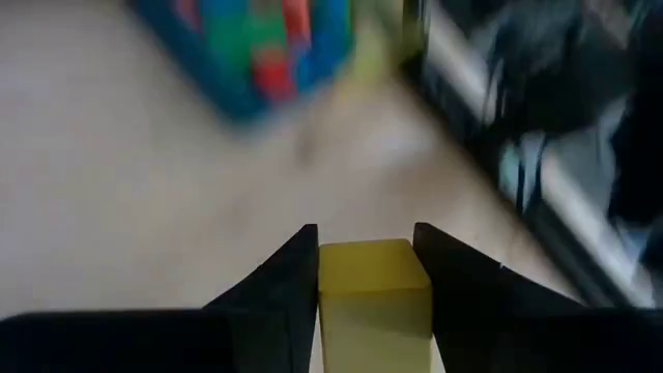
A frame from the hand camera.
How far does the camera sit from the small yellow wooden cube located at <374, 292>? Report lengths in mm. 84 mm
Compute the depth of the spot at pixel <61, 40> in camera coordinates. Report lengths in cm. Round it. 23 cm
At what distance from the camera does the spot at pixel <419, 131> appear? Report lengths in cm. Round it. 40 cm
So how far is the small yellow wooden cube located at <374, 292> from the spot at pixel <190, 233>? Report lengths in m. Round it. 0.18 m
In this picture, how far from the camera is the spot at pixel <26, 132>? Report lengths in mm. 207 mm
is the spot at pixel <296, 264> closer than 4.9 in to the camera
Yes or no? Yes
